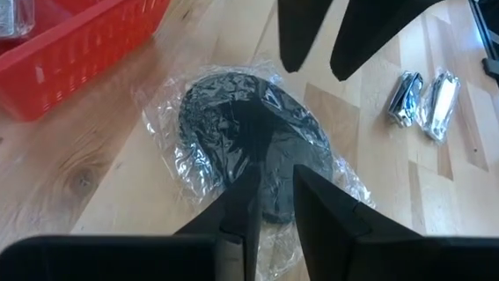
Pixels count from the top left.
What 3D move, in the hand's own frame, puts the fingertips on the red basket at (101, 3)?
6.6cm left, 6.2cm up and 1.6cm forward in the hand's frame.

